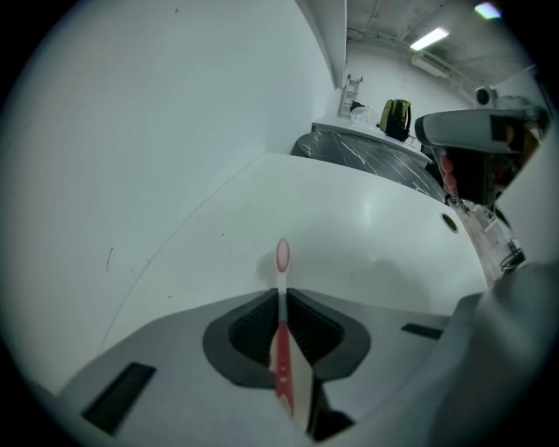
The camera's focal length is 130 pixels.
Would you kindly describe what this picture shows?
A gripper holds a red and white toothbrush over a white surface beside a white wall, with a backpack, a ladder and ceiling lights in the background.
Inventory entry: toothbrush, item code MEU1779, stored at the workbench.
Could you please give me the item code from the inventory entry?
MEU1779
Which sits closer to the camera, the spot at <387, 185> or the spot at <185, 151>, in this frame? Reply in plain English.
Looking at the spot at <387, 185> and the spot at <185, 151>, the camera sits closer to the spot at <185, 151>.
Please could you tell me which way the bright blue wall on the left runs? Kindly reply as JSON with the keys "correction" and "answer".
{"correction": "The wall on the left is white, not bright blue.", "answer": "It runs along the edge of the white surface, towards the back."}
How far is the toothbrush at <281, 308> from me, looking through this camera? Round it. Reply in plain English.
The depth of the toothbrush at <281, 308> is 10 centimetres.
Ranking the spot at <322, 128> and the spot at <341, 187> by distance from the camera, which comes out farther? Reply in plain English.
Comparing the spot at <322, 128> with the spot at <341, 187>, the object at greater depth is the spot at <322, 128>.
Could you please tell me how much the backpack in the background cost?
Sorry, the photo can't show that.
